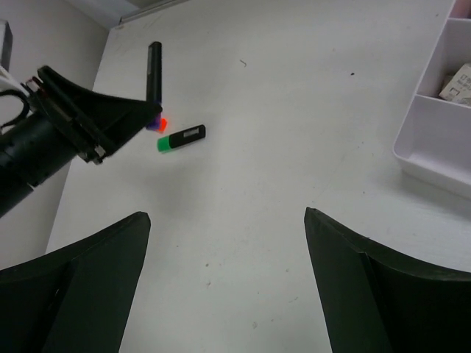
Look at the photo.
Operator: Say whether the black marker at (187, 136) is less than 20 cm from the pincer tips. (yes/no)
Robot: no
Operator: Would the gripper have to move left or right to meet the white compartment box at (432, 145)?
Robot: right
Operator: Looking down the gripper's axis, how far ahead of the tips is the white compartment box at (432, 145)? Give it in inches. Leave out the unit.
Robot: 5.2
